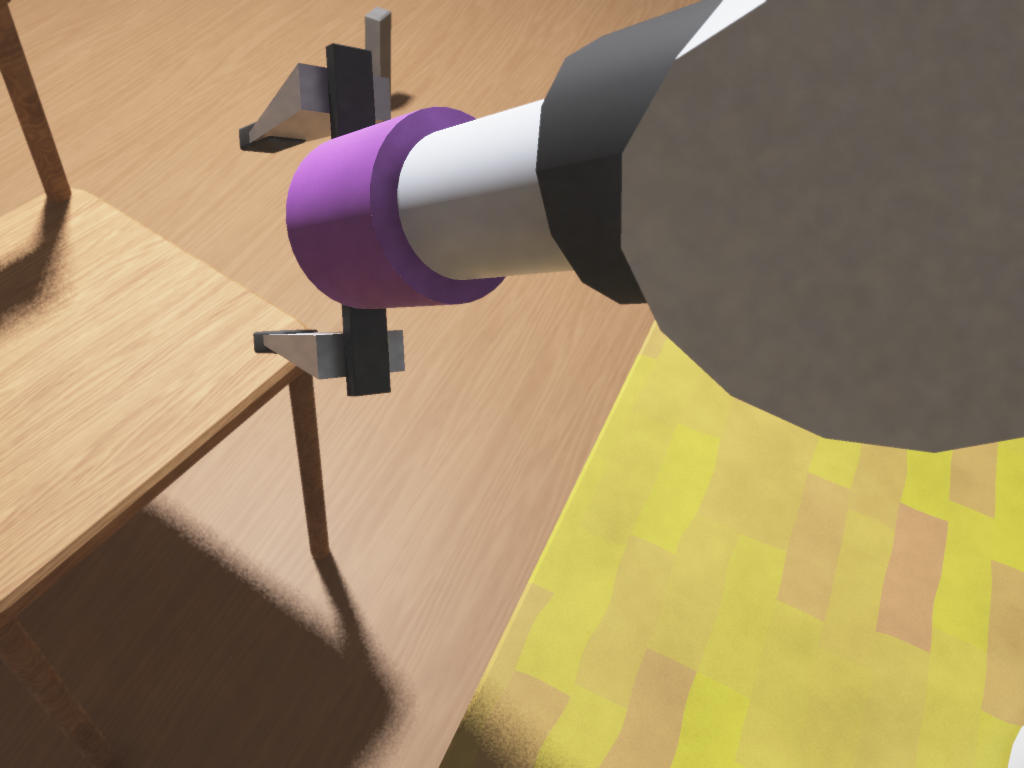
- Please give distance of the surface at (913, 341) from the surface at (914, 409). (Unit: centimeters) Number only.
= 1.5
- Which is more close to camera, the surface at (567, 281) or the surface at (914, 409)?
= surface at (914, 409)
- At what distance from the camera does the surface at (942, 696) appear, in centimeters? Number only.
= 37.7
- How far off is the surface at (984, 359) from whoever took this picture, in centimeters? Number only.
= 13.6
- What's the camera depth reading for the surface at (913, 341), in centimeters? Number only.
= 13.9
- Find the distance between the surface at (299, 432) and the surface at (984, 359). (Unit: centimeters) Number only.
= 97.1
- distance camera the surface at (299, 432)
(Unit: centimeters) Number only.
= 104.6
